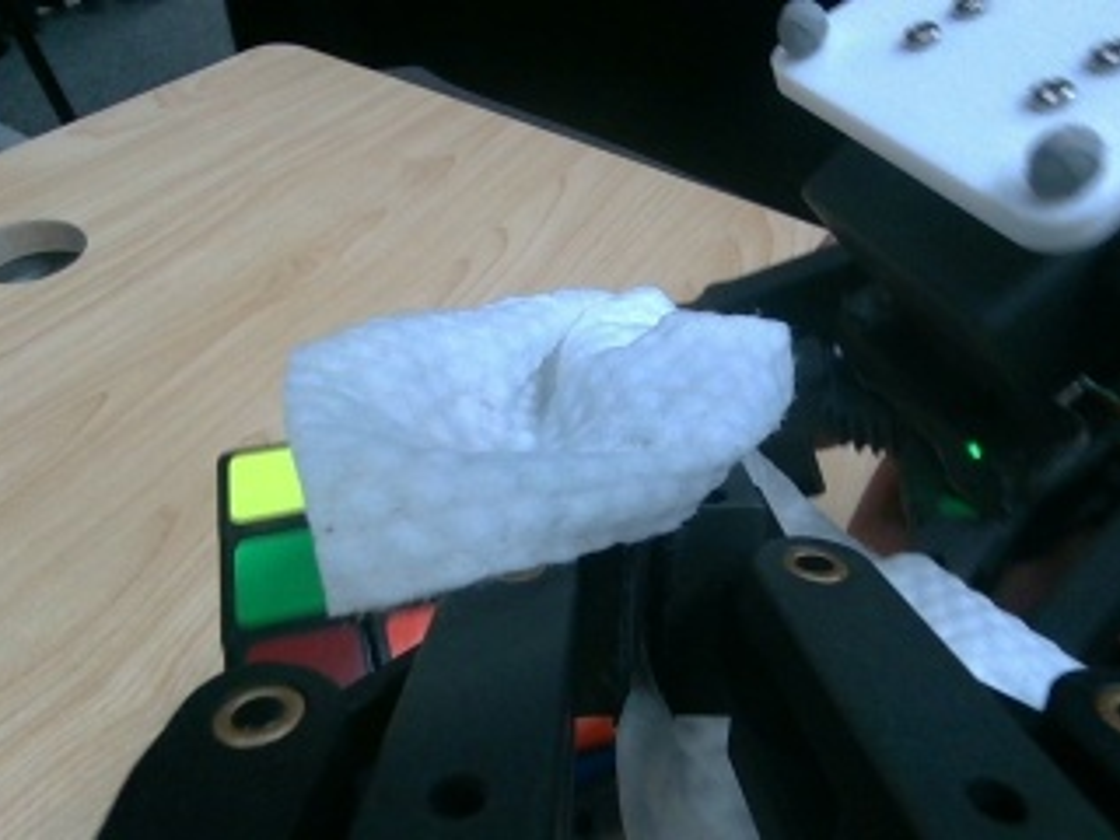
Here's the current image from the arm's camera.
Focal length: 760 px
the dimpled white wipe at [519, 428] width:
5.6 cm
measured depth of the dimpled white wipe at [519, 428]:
9.1 cm
